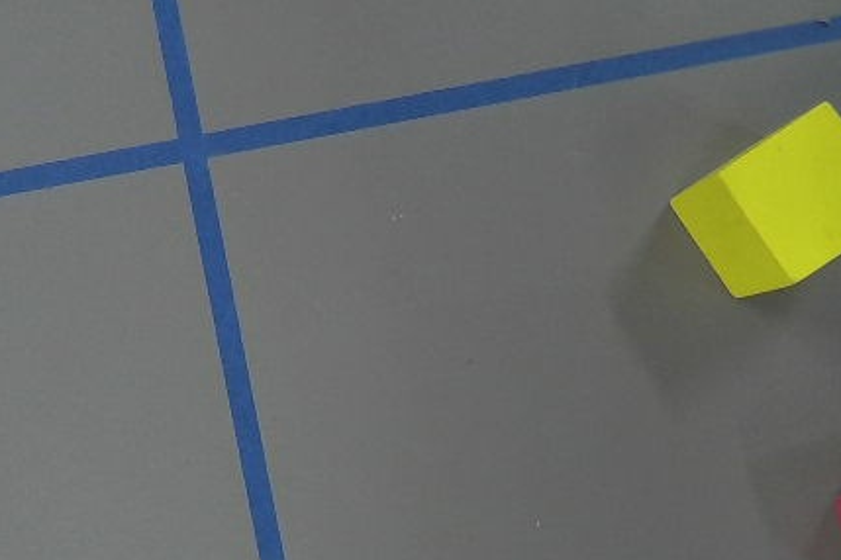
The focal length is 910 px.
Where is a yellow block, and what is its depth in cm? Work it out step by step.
Location: (800, 196)
Edges: (748, 150), (824, 264)
Apparent size = √((824 − 748)² + (264 − 150)²) = 137 px
Actual size ≈ 5.0 cm
Depth = focal length × actual size ÷ apparent size = 910 × 5.0 ÷ 137 = 33.2 cm
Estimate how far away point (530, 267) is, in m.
0.377
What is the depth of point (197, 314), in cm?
37.4
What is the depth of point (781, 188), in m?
0.329
